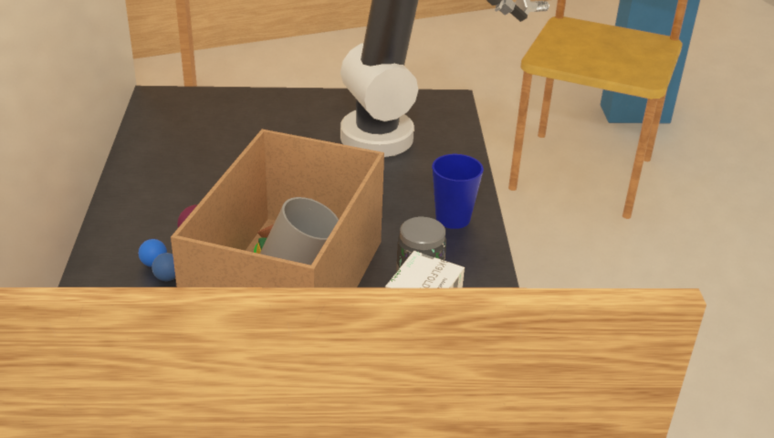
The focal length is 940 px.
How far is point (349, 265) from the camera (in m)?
1.356
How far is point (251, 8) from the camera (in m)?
3.891
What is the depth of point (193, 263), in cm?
124.7
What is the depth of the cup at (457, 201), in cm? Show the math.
Actual span ≈ 12.3 cm
Edges: (457, 154), (457, 228)
Span in the image = 228 - 154 = 74 px
Depth = focal length * actual span / span in the image = 940 * 12.3 / 74 = 156.2 cm
